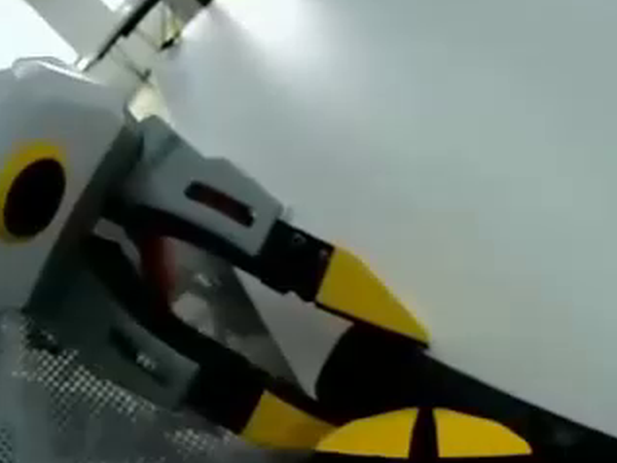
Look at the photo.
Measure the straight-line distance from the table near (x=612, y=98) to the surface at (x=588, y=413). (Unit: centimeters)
The distance is about 14.5 centimeters.
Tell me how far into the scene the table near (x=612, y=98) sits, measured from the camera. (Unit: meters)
That's 0.149 meters.
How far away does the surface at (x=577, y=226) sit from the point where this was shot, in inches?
Depth: 5.4 inches.
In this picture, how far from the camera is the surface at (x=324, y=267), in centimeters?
The surface at (x=324, y=267) sits about 14.5 centimeters away.
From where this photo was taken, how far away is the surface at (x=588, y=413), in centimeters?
It's about 10.5 centimeters away.
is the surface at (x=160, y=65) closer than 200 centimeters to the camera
Yes.
